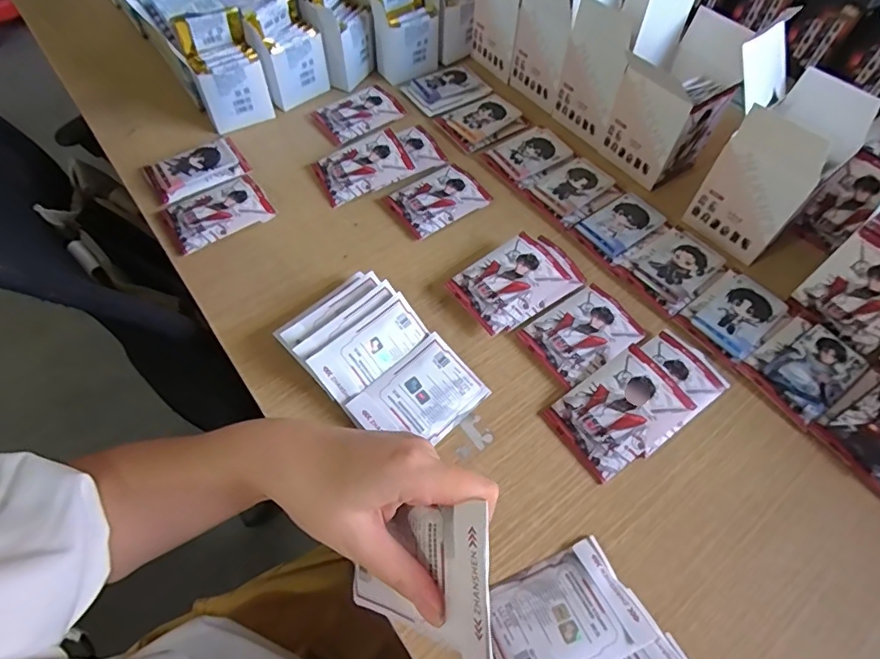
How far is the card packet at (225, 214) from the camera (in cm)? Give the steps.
Edges: (170, 234), (264, 194)
True span ≈ 11.1 cm
Span in the image = √((264 - 170)² + (234 - 194)²) = 102 px
Focal length ≈ 490 px
Depth = focal length × true span / span in the image = 490 × 11.1 / 102 = 53.3 cm
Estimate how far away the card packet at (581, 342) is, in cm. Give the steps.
Edges: (542, 363), (622, 307)
True span ≈ 9.1 cm
Span in the image = √((622 - 542)² + (363 - 307)²) = 98 px
Depth = focal length × true span / span in the image = 490 × 9.1 / 98 = 45.5 cm
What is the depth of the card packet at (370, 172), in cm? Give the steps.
Edges: (323, 188), (404, 150)
True span ≈ 10.3 cm
Span in the image = √((404 - 323)² + (188 - 150)²) = 89 px
Depth = focal length × true span / span in the image = 490 × 10.3 / 89 = 56.7 cm
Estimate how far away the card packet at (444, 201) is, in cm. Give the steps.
Edges: (399, 220), (475, 180)
True span ≈ 9.5 cm
Span in the image = √((475 - 399)² + (220 - 180)²) = 86 px
Depth = focal length × true span / span in the image = 490 × 9.5 / 86 = 54.1 cm
